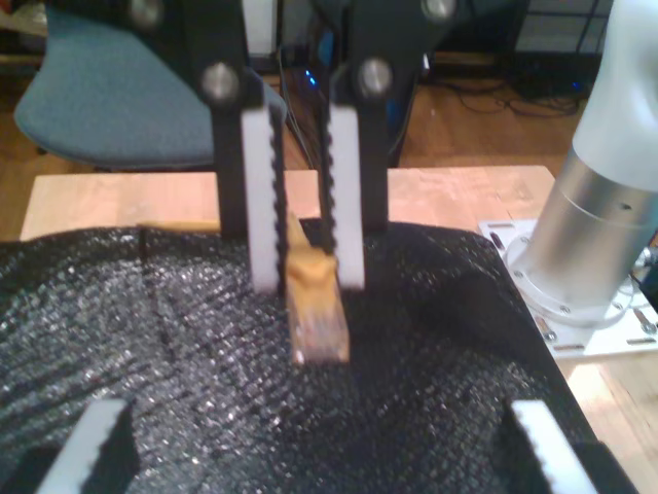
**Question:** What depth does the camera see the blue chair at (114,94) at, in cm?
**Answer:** 124.3 cm

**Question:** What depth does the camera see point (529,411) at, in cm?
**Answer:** 11.6 cm

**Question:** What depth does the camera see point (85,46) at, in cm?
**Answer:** 136.3 cm

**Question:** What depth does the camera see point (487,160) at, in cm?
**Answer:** 198.6 cm

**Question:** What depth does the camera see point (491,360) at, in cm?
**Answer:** 46.8 cm

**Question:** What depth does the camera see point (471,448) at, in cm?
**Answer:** 41.0 cm

